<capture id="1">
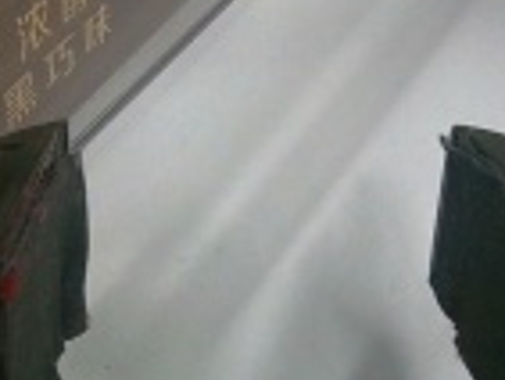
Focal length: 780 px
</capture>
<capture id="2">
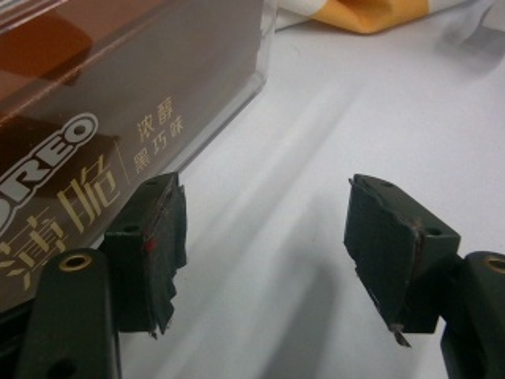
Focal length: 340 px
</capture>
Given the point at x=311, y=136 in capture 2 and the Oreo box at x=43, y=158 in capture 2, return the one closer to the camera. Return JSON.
{"estimate": "Oreo box at x=43, y=158 in capture 2"}

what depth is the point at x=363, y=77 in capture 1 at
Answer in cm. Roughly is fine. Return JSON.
{"estimate_cm": 15}

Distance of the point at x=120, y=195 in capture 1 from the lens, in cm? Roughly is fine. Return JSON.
{"estimate_cm": 13}

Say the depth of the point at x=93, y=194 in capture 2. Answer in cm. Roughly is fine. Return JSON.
{"estimate_cm": 9}

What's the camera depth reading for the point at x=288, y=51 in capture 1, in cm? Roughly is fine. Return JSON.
{"estimate_cm": 15}

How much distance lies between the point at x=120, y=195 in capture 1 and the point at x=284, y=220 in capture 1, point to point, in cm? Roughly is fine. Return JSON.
{"estimate_cm": 3}

